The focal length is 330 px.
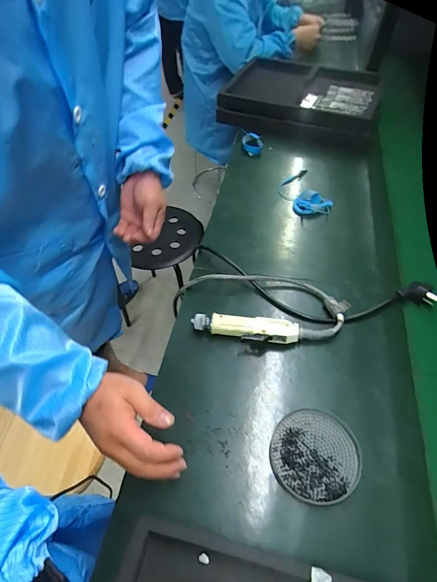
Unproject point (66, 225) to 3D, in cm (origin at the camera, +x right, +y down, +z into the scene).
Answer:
(-26.7, -11.5, 58.1)

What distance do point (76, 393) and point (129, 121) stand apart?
443mm

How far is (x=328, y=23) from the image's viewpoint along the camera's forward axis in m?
1.156

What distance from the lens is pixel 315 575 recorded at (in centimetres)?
35.0

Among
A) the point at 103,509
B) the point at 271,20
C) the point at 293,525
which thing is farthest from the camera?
the point at 271,20

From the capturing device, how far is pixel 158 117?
56.8cm

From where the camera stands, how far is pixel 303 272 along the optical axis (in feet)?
2.118

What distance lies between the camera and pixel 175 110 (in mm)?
2495

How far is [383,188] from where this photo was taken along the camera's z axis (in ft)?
2.650

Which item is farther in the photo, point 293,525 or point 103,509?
point 103,509

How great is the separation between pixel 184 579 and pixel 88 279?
1.782 feet

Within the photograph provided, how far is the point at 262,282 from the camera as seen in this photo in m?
0.611

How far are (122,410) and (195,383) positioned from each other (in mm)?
176

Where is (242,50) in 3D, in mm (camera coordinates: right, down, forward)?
(81, -810, 1115)

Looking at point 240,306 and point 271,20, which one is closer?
point 240,306

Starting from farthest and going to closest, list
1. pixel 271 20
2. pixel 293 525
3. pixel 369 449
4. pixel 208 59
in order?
1. pixel 271 20
2. pixel 208 59
3. pixel 369 449
4. pixel 293 525

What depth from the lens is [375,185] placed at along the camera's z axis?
79.1 cm

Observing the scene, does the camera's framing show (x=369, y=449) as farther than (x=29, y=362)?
Yes

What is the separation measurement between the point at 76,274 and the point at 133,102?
34.0cm

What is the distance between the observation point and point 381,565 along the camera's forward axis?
372 millimetres

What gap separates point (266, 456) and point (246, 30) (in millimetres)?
1262

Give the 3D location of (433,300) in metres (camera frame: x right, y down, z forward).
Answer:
(0.372, 0.016, 0.573)

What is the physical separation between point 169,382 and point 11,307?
25.1cm
